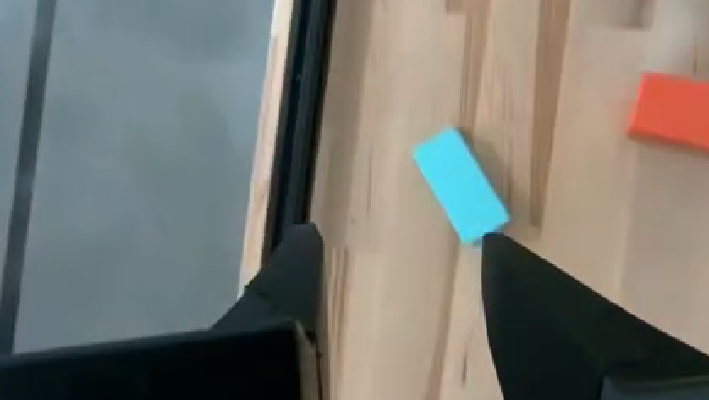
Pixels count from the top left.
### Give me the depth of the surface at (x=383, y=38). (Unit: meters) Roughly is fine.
0.33 meters

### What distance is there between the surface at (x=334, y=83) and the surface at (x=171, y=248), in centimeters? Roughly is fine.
125 centimeters

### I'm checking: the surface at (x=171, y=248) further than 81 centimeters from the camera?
Yes

